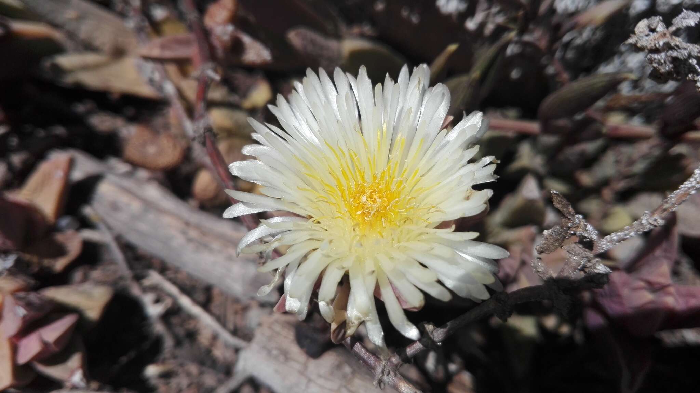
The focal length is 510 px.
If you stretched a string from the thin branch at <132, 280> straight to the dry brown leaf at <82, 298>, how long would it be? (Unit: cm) About 1.2 cm.
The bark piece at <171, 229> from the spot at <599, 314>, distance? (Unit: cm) About 7.7 cm.
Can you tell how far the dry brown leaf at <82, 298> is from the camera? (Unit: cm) About 8.6 cm.
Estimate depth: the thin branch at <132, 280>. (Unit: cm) About 9.8 cm.
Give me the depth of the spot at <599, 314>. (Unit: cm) About 8.1 cm.
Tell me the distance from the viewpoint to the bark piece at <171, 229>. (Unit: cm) About 9.8 cm.
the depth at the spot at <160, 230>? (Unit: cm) About 9.8 cm.
